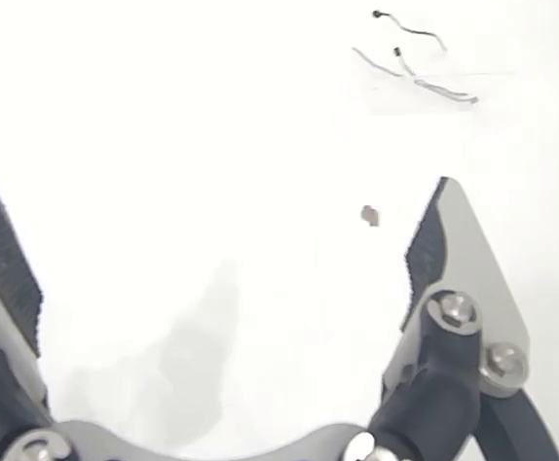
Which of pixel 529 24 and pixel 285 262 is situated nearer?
pixel 285 262

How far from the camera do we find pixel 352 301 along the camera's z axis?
0.855 feet

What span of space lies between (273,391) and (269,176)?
111mm

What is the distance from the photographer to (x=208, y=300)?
0.762 feet

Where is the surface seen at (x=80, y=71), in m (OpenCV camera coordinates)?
(-0.112, -0.090, 0.242)

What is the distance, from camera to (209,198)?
249 mm

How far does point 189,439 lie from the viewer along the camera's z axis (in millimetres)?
210

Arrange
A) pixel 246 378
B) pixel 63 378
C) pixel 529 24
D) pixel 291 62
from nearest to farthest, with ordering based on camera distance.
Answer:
pixel 63 378, pixel 246 378, pixel 291 62, pixel 529 24

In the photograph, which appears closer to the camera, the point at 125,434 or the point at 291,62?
the point at 125,434

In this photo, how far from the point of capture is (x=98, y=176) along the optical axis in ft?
0.753

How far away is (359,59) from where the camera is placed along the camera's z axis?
0.325 m

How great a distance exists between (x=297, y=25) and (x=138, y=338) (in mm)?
231

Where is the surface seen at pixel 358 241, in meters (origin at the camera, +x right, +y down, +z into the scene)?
(0.044, 0.005, 0.275)

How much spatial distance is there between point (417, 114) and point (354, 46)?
0.211 ft

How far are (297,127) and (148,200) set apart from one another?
0.105 meters

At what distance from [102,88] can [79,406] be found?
16.2cm

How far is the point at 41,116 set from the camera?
22.6cm

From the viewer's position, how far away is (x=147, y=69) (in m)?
0.260

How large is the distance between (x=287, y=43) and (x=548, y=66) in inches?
8.93

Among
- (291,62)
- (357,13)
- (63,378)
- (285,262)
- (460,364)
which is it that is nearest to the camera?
(460,364)

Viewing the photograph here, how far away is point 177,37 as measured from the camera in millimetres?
274

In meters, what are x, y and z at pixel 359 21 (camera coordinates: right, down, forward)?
(0.060, -0.154, 0.337)

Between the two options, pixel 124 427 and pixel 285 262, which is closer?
pixel 124 427
